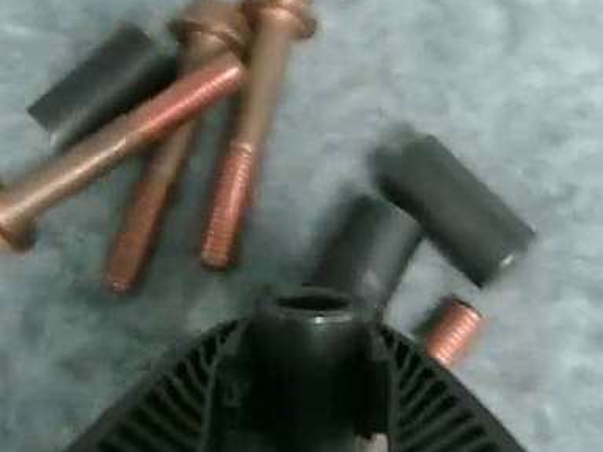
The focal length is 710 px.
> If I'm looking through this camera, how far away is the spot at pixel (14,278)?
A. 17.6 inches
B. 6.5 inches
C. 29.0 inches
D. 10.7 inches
B. 6.5 inches
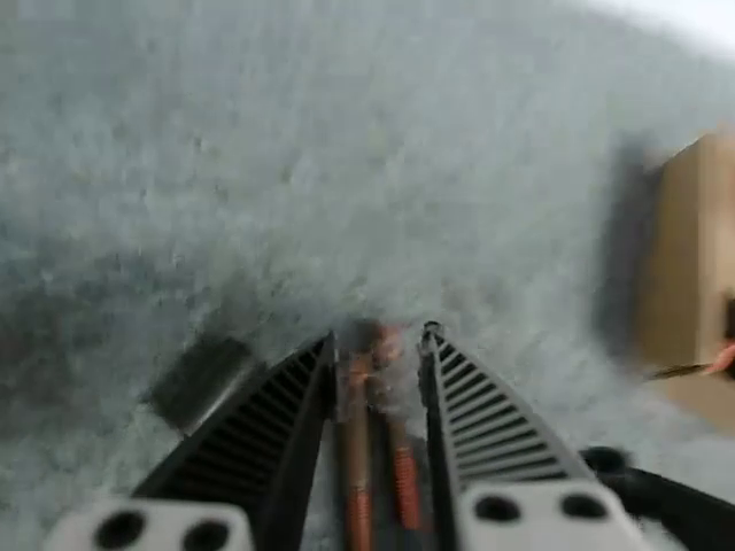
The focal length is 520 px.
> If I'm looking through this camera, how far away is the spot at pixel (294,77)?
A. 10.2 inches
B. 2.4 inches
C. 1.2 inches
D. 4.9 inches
A. 10.2 inches
